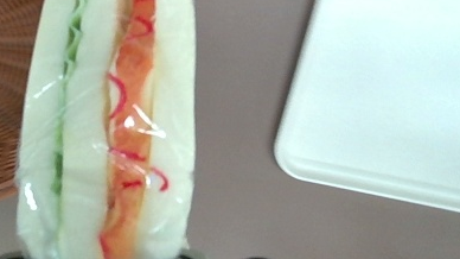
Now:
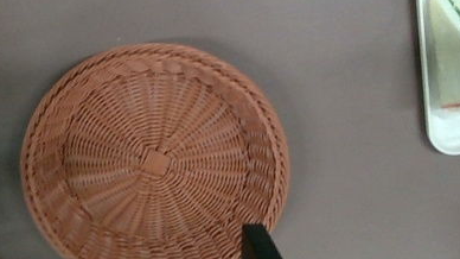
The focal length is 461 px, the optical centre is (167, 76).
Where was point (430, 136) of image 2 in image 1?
[276, 146]
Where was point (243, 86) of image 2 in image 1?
out of view
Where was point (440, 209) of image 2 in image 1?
[257, 232]
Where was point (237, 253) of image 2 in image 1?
out of view
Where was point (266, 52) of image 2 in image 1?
out of view
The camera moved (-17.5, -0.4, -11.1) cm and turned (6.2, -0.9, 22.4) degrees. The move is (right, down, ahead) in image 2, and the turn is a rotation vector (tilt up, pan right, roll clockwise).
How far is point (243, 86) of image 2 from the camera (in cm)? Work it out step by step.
In image 1: out of view, so can't triangulate
Depth by eye ≈ 47.7 cm
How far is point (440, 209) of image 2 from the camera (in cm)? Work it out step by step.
In image 1: (257, 232)
Lens distortion: small
Corrected for the turn = (257, 232) rotated by (-6.2, 0.9, -22.4) degrees = (333, 239)
Parallax in x = 333 − 440 = -107 px
Pixels from centre = 333 − 167 = 166 px
Depth = (focal length × move right − pixels from centre × move ahead) / parallax = (461 × (-17.5) − 166 × (-11.1)) / (-107) = (-8067.5 − (-1842.6)) / (-107) = -6224.9 / (-107) = 58.2 cm
